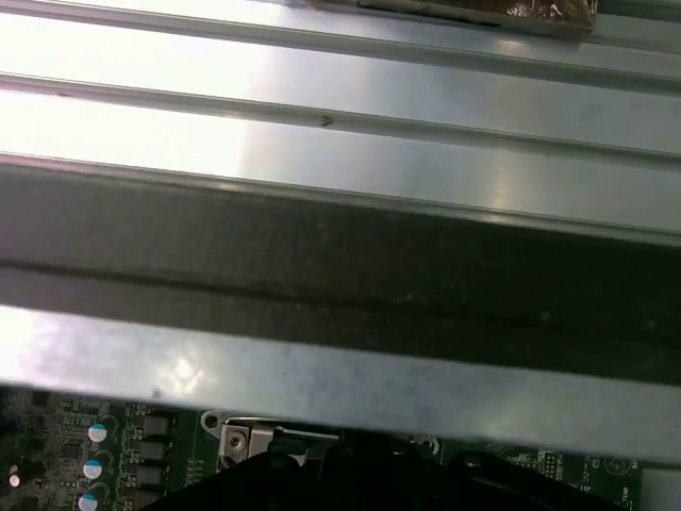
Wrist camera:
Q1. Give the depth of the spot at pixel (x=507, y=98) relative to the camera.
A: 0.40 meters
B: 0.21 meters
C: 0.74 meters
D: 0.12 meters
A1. B

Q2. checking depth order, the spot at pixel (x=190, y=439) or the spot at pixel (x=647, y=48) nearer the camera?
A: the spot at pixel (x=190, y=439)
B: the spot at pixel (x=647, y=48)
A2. A

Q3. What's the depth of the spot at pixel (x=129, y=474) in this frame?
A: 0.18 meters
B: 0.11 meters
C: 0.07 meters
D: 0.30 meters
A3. A

